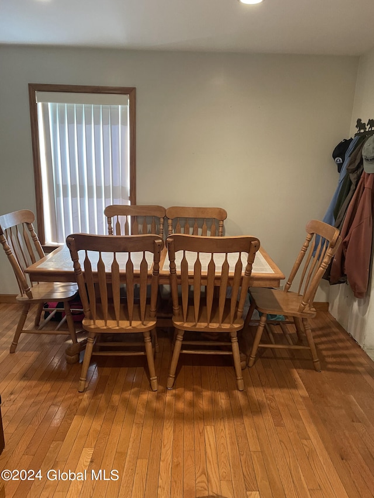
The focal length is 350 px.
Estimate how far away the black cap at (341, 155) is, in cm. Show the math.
Edge pixels: (351, 137), (337, 172)
Physical size ≈ 31.0 cm
Size in the image = sqrt((351 - 337)^2 + (172 - 137)^2) = 38 px
Distance = focal length * physical size / size in the image = 350 * 31.0 / 38 = 285.5 cm
